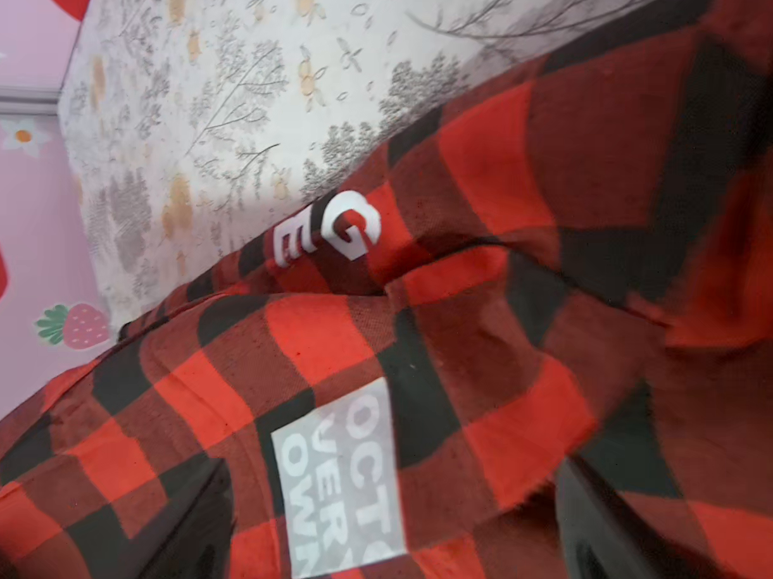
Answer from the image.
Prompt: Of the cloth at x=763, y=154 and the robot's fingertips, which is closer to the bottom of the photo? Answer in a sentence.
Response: The robot's fingertips are nearer the bottom of the photo than the cloth at x=763, y=154.

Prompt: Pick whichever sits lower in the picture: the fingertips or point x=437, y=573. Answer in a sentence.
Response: Point x=437, y=573 is lower in the picture.

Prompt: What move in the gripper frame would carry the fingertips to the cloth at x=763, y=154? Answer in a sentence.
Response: In the end effector's own frame, reaching the cloth at x=763, y=154 takes a move of 8.2 centimeters to the right, 6.1 centimeters up and 2.9 centimeters forward.

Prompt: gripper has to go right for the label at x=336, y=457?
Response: No.

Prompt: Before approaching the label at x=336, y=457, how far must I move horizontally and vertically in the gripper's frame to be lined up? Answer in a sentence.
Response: To line the gripper up with the label at x=336, y=457 in its own frame, it should move 2.1 centimeters to the left and 5.9 centimeters down.

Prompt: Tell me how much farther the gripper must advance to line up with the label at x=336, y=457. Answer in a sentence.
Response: The along-axis distance from the fingertips to the label at x=336, y=457 works out to 5.2 centimeters.

